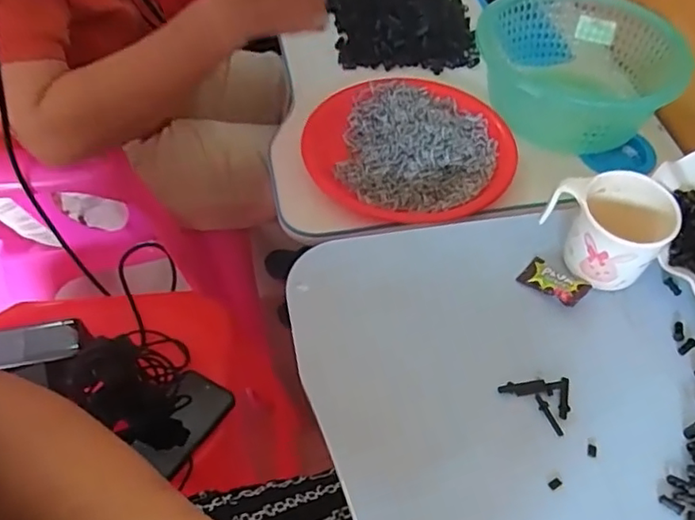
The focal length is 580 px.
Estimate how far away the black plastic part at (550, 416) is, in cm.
42.3
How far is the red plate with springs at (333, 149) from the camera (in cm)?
64.1
